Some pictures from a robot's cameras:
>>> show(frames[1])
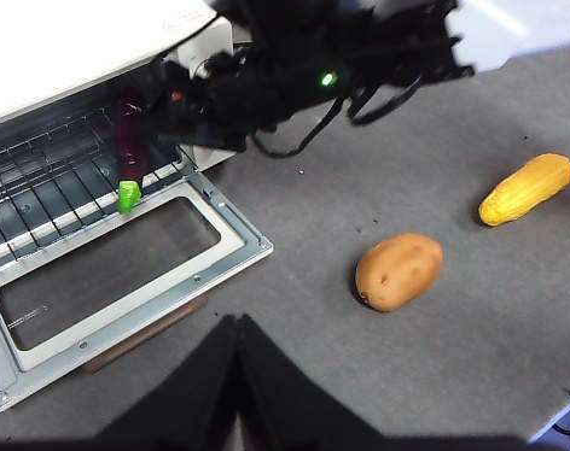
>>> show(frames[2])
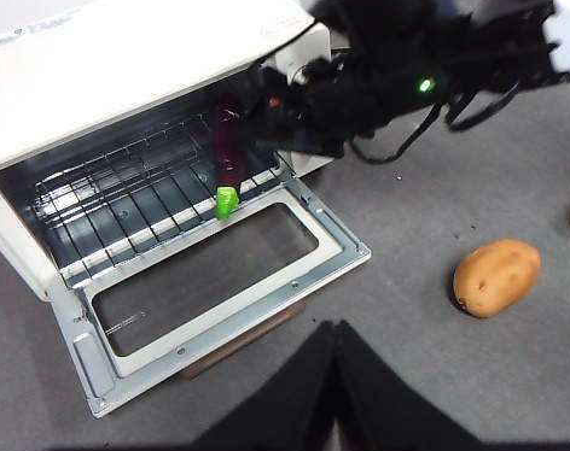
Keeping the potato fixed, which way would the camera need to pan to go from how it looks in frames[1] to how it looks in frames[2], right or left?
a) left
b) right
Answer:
a) left
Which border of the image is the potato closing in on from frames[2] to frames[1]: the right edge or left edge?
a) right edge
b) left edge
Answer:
b) left edge
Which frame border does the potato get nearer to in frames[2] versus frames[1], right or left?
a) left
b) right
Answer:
b) right
